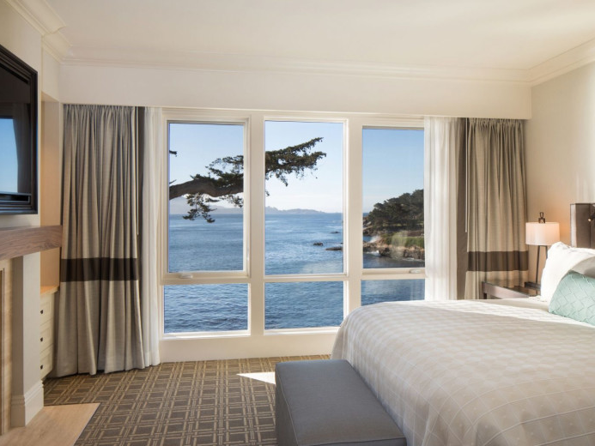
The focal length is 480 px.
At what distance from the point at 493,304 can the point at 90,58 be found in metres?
3.63

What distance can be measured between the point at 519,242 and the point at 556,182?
2.26ft

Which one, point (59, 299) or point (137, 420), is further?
point (59, 299)

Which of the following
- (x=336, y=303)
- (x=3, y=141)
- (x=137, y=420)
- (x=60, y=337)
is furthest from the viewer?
(x=336, y=303)

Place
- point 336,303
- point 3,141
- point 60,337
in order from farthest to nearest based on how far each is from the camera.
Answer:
point 336,303 > point 60,337 > point 3,141

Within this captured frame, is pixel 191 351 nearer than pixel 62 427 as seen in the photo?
No

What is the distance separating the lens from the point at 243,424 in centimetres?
299

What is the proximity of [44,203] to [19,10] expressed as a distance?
1.56 m

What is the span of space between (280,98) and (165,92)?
38.4 inches

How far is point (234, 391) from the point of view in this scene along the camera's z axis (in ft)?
11.6

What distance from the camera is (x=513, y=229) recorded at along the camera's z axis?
4.53m

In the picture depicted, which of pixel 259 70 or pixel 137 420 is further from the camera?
pixel 259 70

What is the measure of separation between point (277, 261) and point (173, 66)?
194cm

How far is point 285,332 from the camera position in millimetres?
4424

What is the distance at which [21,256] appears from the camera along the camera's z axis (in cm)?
273

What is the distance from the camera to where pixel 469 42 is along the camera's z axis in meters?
3.67

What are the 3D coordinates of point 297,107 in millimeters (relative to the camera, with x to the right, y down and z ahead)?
(2, -1023, 4221)

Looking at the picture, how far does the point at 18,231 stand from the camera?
2591 mm

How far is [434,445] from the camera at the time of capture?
1.69 m

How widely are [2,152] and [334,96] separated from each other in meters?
2.66

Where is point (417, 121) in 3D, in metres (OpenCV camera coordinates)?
(1.17, -0.99, 4.58)

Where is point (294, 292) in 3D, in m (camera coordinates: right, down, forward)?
(-0.03, 0.66, 4.52)

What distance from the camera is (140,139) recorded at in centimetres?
407
